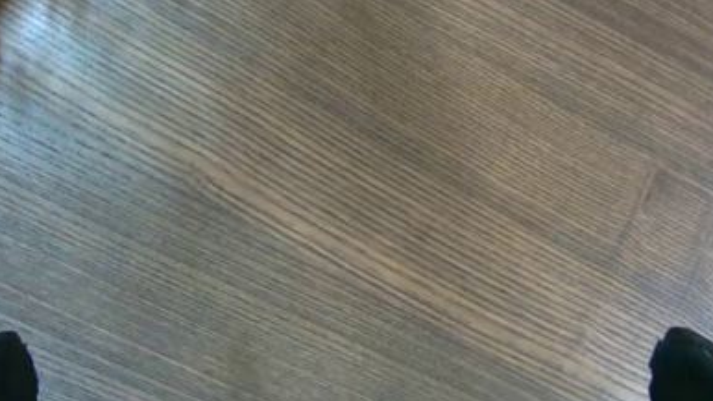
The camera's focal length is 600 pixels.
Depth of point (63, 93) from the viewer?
21.0 centimetres
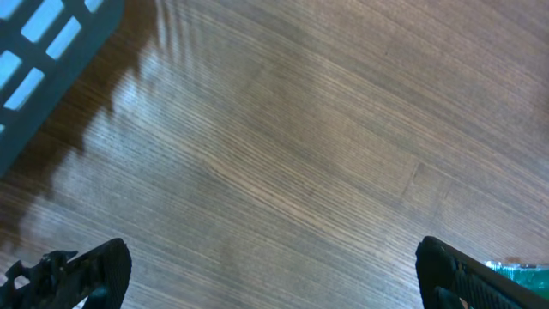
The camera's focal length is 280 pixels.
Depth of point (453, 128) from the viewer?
26.0 centimetres
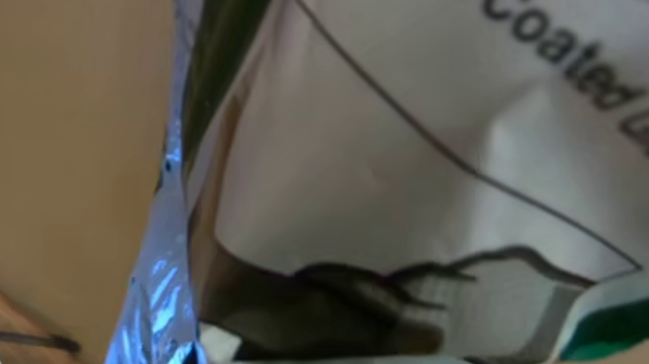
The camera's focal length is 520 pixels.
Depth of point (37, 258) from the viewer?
30.1 centimetres
